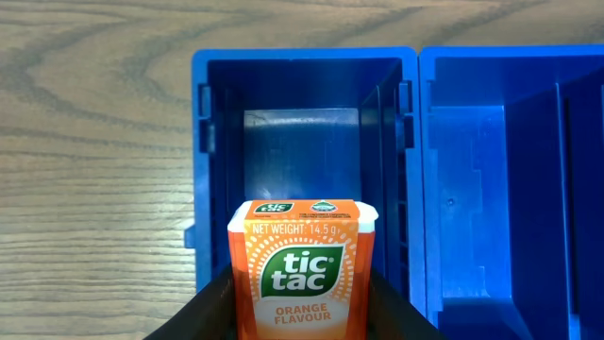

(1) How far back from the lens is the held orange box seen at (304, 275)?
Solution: 3.0 inches
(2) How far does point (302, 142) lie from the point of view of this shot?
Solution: 8.3 inches
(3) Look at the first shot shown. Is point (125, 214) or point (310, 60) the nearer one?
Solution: Point (310, 60)
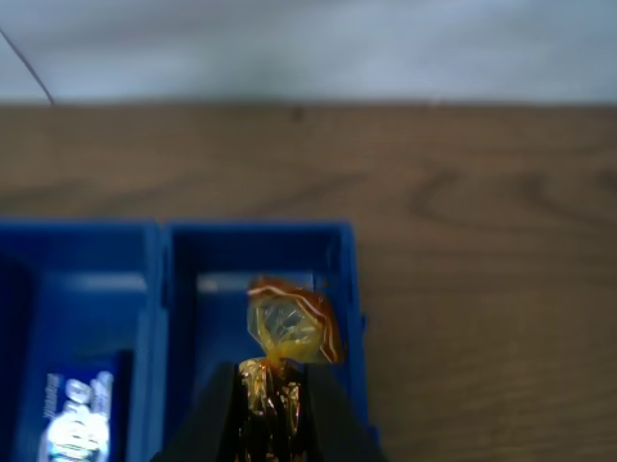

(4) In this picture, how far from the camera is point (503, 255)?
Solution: 12.9 inches
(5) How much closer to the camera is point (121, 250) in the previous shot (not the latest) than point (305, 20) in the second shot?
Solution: 1.6 inches
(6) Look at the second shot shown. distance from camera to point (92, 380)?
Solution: 8.2 inches
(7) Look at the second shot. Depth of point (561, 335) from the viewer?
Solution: 12.3 inches
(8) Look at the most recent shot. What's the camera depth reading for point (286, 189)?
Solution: 12.5 inches
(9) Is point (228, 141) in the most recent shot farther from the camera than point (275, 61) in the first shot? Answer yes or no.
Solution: Yes
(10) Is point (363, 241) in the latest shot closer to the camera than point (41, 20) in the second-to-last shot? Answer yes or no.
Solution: No
